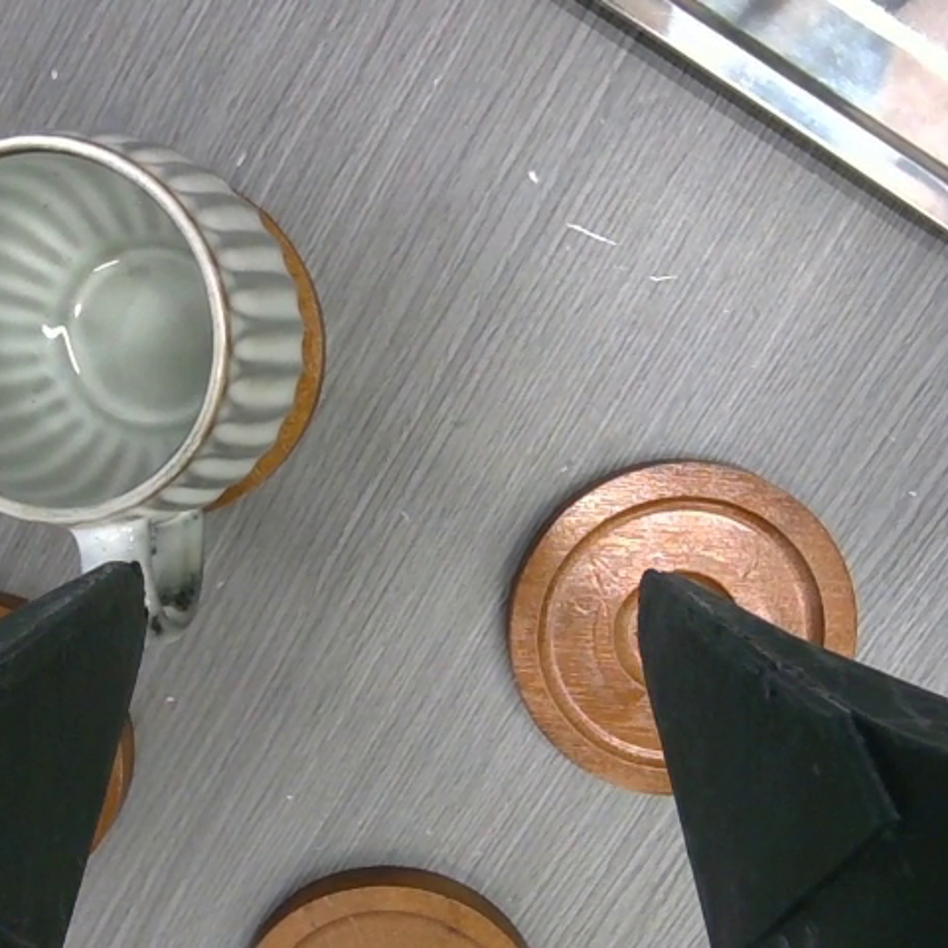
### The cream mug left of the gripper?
Yes

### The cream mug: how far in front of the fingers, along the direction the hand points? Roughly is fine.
13 centimetres

